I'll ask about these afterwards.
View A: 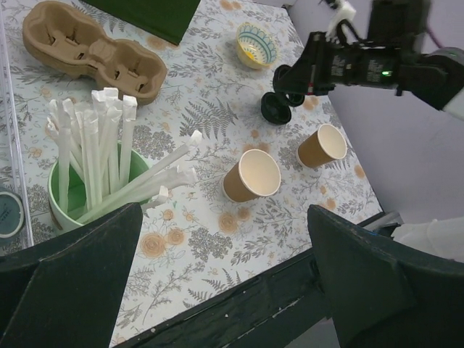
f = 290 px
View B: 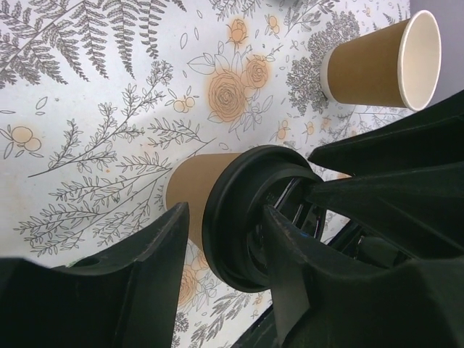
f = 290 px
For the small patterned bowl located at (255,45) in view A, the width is 115 mm.
